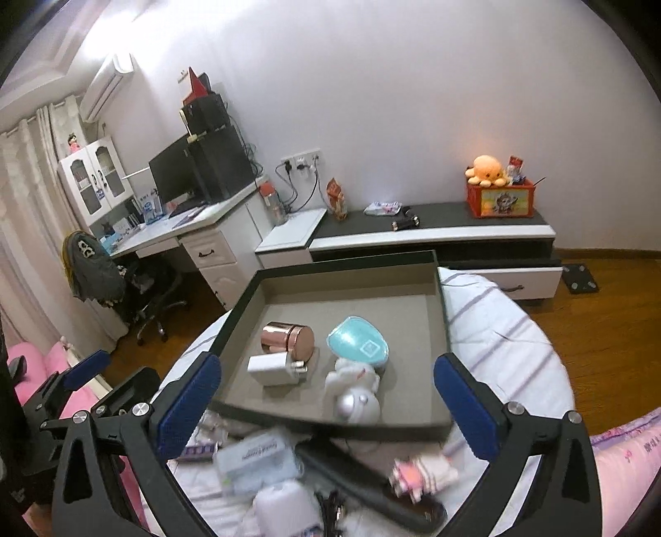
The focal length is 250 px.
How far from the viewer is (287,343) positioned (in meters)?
0.286

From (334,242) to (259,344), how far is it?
879 millimetres

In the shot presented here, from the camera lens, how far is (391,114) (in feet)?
3.308

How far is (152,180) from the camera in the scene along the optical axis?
1.663 meters

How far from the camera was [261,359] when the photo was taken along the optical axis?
0.913ft

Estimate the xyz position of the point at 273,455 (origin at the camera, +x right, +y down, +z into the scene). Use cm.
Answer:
(-4.8, 15.9, 19.4)

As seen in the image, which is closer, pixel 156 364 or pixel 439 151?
pixel 439 151

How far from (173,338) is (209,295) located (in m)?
0.476

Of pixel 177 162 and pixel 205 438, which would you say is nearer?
pixel 205 438

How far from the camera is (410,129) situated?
40.65 inches

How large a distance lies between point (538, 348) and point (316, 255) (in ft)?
3.528

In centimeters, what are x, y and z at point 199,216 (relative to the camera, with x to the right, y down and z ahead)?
(-62.5, -33.3, 112.0)

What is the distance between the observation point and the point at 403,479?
149 millimetres

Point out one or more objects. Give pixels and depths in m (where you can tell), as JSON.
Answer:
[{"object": "rose-gold tin", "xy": [290, 336], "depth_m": 0.292}, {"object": "dark shallow box", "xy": [441, 314]}, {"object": "white charger", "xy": [269, 368], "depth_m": 0.266}, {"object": "pink packet", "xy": [421, 475], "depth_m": 0.148}, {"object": "white striped cloth", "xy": [495, 331], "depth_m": 0.251}, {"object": "clear card case", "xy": [254, 460]}]

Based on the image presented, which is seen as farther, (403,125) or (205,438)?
(403,125)

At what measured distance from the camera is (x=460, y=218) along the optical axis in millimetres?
1044

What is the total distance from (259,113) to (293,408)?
1.438 meters

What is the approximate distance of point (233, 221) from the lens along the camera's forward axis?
45.69 inches
